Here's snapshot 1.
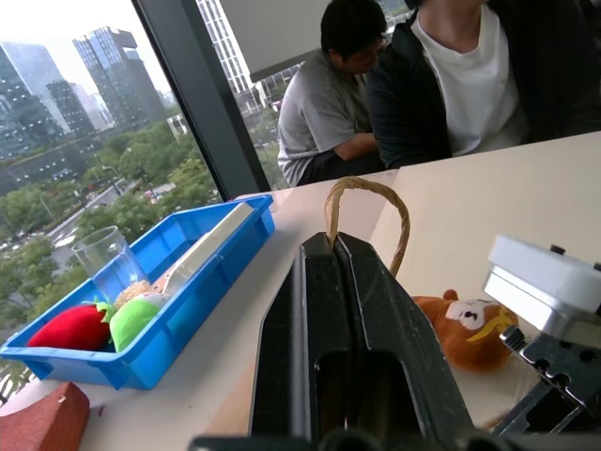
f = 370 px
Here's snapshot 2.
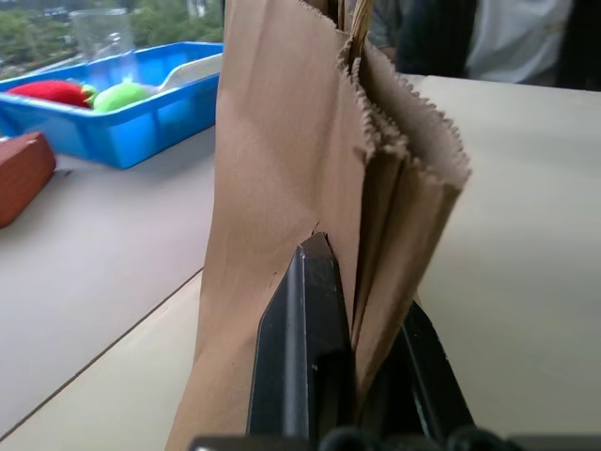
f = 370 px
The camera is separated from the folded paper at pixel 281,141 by 0.12 m.
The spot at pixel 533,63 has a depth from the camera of 0.81 m.
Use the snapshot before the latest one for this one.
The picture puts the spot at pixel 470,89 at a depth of 0.79 m.
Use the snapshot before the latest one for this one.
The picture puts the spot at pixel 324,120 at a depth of 1.01 m.
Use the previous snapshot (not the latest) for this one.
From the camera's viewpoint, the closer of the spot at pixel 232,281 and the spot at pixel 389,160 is the spot at pixel 232,281.
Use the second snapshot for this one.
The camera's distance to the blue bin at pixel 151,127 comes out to 0.39 m.
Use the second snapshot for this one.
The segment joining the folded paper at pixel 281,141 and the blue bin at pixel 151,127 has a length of 0.32 m.
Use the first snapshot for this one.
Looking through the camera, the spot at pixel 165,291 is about 0.42 m away.
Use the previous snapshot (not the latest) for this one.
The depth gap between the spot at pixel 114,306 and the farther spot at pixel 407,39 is 0.37 m.
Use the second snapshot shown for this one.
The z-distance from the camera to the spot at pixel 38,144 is 0.35 m.
